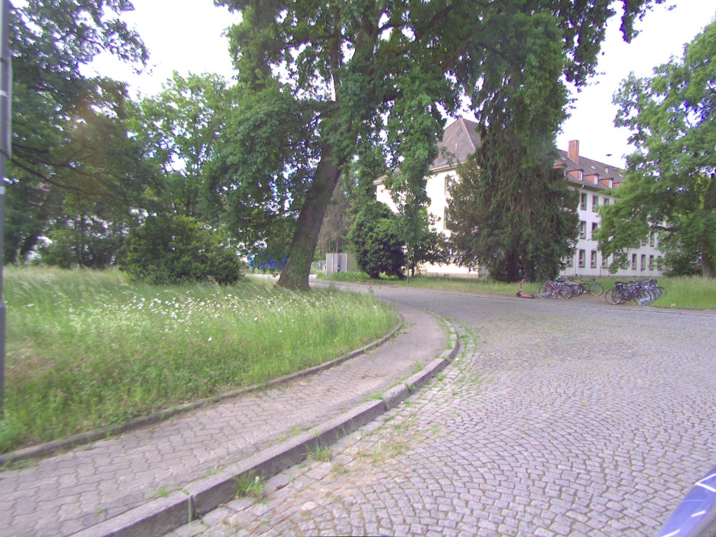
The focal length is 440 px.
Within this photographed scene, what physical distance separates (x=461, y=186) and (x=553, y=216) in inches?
276

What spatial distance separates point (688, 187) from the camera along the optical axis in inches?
1434

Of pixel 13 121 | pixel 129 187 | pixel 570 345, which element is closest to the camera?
pixel 13 121

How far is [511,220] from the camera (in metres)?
30.1

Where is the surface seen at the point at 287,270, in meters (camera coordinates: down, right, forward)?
(0.06, -2.80, 17.76)

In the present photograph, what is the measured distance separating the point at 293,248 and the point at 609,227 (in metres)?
33.9

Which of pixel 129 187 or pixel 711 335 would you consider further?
pixel 129 187

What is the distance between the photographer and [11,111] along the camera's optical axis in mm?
3684

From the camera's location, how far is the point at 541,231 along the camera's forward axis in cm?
2978

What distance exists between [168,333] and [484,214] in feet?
93.3

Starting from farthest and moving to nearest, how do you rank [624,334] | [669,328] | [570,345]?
1. [669,328]
2. [624,334]
3. [570,345]

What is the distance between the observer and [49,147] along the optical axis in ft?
71.6

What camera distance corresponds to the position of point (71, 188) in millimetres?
20074

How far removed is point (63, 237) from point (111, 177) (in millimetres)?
18586

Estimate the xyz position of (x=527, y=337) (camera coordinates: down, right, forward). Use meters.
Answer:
(1.52, 3.92, 10.31)

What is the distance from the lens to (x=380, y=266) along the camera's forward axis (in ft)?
120

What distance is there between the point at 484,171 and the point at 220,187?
71.4 ft

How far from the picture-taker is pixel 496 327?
11.7 m

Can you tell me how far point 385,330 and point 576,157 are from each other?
6617 cm

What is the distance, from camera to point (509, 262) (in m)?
34.5

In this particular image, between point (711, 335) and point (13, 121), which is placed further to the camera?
point (711, 335)

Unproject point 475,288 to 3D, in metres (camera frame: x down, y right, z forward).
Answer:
(1.24, 7.49, 28.32)

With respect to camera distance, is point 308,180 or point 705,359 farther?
point 308,180
